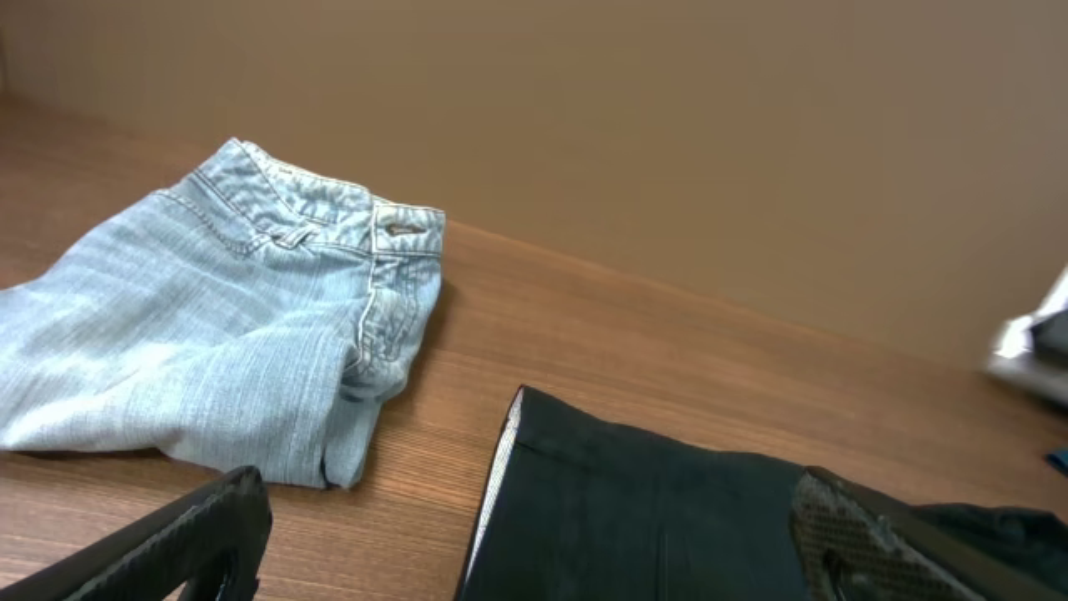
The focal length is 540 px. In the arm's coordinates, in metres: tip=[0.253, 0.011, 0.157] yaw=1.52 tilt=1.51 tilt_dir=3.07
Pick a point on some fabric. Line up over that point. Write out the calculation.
Fabric: pixel (291, 269)
Where the gripper would land: below the image
Error right in the image ≈ -0.134 m
Error up in the image ≈ 0.274 m
Image right, in the arm's axes = (cos(yaw), sin(yaw)) = (cos(1.52), sin(1.52)) = (0.051, 0.999)
Image up, in the arm's axes = (-sin(yaw), cos(yaw)) = (-0.999, 0.051)
Move = error right × image right + error up × image up = -0.134 × (0.051, 0.999) + 0.274 × (-0.999, 0.051) = (-0.281, -0.120) m
Target = tip + move = (0.253, 0.011) + (-0.281, -0.120) = (-0.028, -0.109) m
Distance to move = √((-0.281)² + (-0.120)²) = 0.306 m
Lined up to begin with (within 0.02 m)? 0.306 ≥ 0.02, so no
